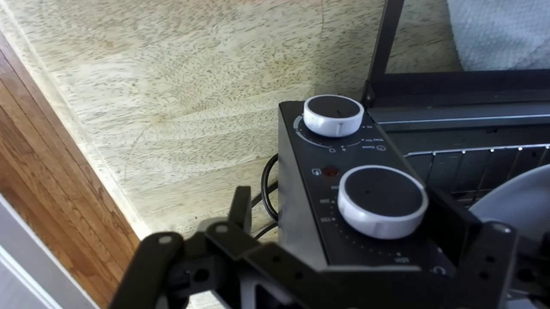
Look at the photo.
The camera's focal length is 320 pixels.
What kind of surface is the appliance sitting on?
It is sitting on a pale surface with a wood-grain look.
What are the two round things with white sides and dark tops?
Control knobs
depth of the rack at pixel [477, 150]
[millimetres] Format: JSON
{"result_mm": 239}
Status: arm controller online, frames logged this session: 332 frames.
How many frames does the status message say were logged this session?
The status message says 332 frames were logged this session.
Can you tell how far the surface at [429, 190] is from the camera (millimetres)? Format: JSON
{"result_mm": 152}
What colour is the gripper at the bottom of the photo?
Black
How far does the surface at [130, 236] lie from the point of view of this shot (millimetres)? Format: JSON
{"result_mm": 1408}
